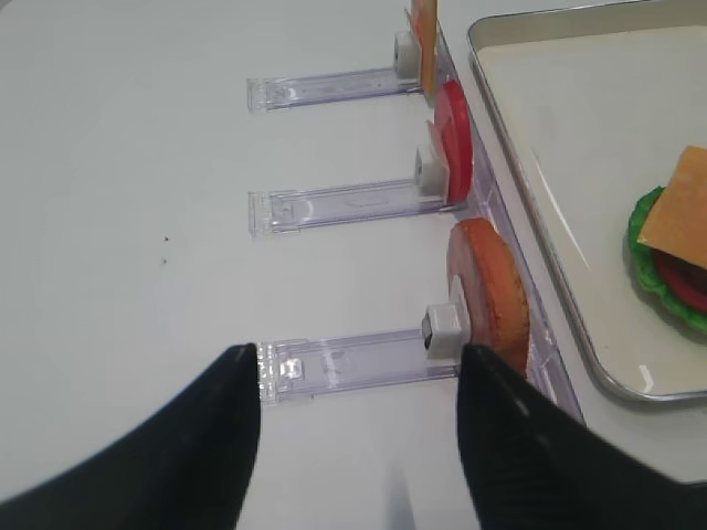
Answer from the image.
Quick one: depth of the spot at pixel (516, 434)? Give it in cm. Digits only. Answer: 8.3
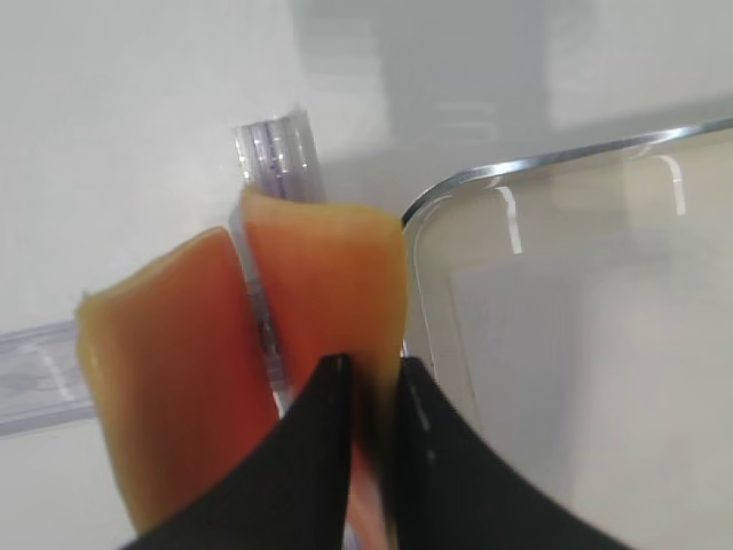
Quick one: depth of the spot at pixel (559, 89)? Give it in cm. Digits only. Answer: 17.0
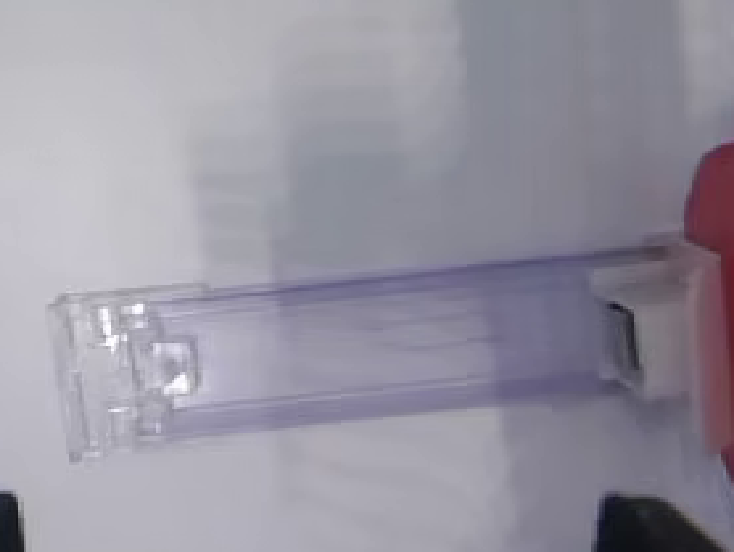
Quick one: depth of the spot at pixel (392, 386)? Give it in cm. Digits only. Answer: 31.1
